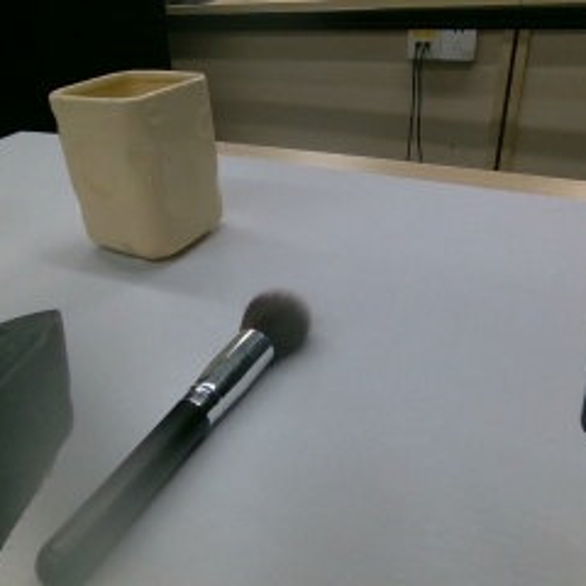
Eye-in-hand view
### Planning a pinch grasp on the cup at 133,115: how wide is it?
9.6 centimetres

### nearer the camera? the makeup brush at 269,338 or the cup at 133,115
the makeup brush

